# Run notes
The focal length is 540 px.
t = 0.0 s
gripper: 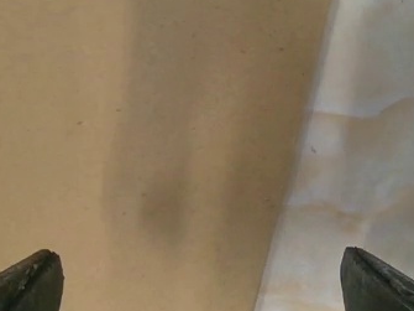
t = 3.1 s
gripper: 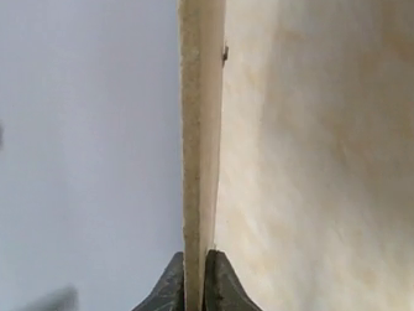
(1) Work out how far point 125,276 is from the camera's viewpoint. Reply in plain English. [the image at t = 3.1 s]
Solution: I'd say 68.7 centimeters.
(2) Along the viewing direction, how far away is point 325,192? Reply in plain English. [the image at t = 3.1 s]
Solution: Close to 41.9 centimeters.
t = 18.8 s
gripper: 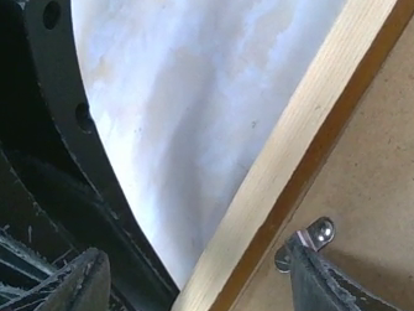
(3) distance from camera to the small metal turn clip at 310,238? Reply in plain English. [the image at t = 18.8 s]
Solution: 15.0 centimeters.
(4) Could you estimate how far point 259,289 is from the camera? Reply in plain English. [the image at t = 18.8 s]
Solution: That's 16.2 centimeters.
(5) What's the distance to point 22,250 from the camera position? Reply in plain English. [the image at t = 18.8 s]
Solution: Approximately 14.3 centimeters.
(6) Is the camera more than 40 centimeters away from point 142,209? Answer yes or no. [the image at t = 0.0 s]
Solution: no
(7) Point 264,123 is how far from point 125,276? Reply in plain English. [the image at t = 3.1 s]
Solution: They're about 31.3 centimeters apart.
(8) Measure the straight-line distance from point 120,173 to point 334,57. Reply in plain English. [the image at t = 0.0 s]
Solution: ~7.6 centimeters
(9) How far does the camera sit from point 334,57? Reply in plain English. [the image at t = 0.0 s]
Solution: It's about 14.1 centimeters away.
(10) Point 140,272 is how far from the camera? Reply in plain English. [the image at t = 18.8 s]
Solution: Approximately 17.4 centimeters.
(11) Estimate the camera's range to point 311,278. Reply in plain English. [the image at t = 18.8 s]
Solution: Somewhere near 12.3 centimeters.
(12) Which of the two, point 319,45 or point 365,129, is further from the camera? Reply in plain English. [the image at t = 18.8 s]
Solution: I think point 319,45.
